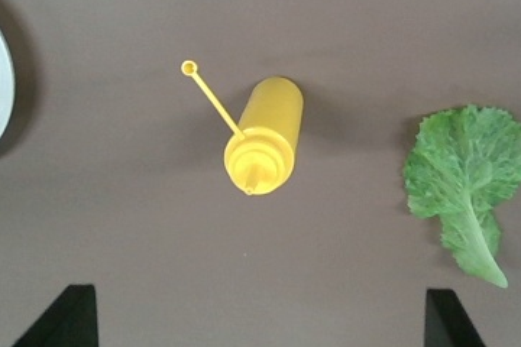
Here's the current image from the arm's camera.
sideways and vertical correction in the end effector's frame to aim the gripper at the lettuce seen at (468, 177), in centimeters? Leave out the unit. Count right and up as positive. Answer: [16.0, -4.9]
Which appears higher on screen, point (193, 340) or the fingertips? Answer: the fingertips
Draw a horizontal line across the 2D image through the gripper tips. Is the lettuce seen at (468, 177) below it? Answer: no
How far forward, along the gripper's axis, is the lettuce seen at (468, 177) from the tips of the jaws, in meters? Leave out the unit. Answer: 0.326
